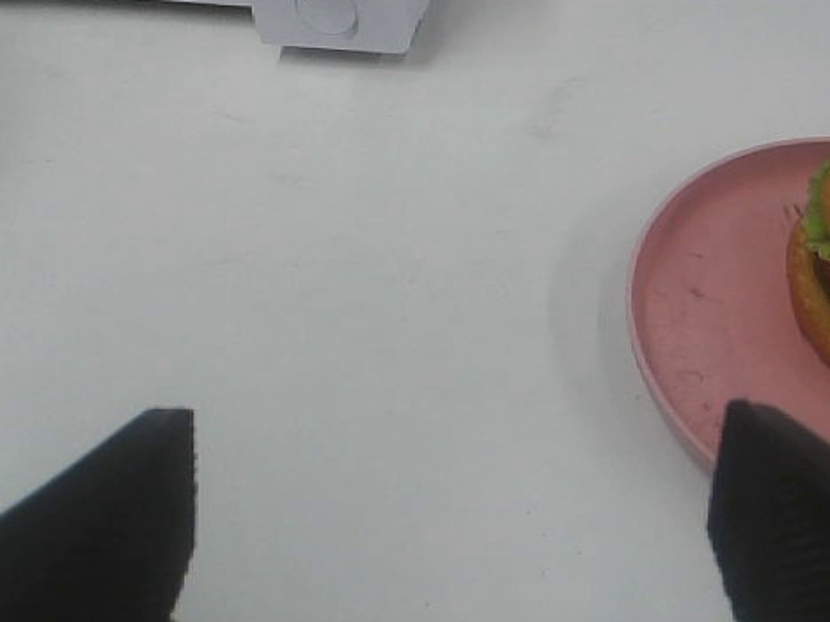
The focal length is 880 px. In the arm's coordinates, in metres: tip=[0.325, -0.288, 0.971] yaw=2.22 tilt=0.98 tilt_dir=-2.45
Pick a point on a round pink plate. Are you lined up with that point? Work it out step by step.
Round pink plate: pixel (720, 293)
Going straight down, the gripper lands: below the picture
Error right in the picture ≈ 0.116 m
Error up in the picture ≈ 0.172 m
Picture right, in the arm's axes = (cos(yaw), sin(yaw)) = (cos(2.22), sin(2.22)) = (-0.605, 0.797)
Picture up, in the arm's axes = (-sin(yaw), cos(yaw)) = (-0.797, -0.605)
Move = error right × picture right + error up × picture up = 0.116 × (-0.605, 0.797) + 0.172 × (-0.797, -0.605) = (-0.207, -0.012) m
Goal = tip + move = (0.325, -0.288) + (-0.207, -0.012) = (0.118, -0.300) m
Length of the move = √((-0.207)² + (-0.012)²) = 0.207 m
Lined up (within 0.02 m)? 0.207 ≥ 0.02, so no
